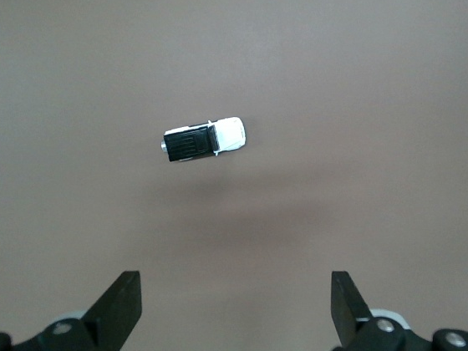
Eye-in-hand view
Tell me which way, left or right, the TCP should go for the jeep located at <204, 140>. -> left
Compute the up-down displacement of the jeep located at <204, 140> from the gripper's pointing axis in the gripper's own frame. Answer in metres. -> 0.053 up
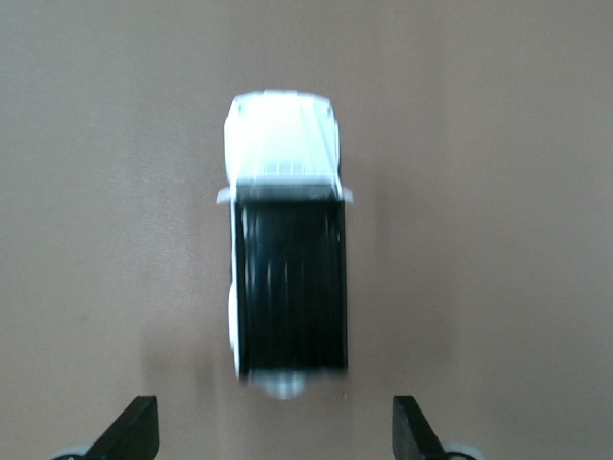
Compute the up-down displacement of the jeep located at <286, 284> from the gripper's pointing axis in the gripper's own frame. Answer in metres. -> 0.054 up
